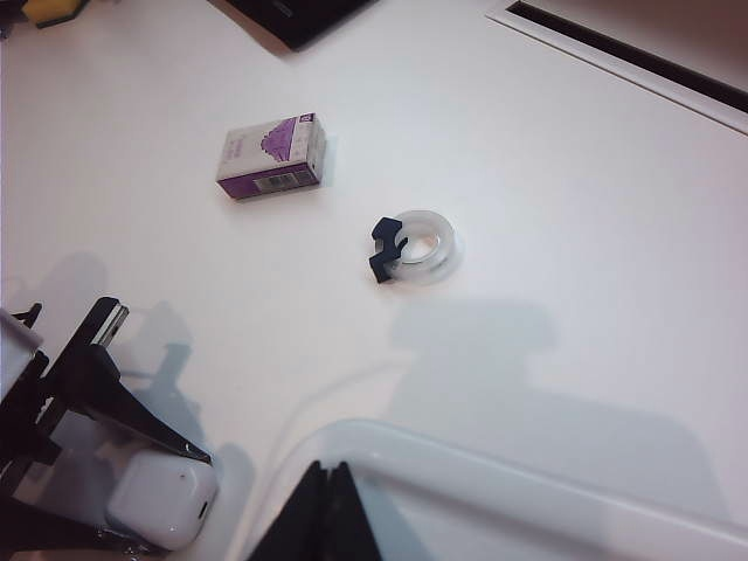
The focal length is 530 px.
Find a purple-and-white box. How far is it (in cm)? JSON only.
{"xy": [274, 157], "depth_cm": 38.9}
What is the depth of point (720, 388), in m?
0.240
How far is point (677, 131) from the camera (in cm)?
32.7
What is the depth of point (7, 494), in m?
0.254
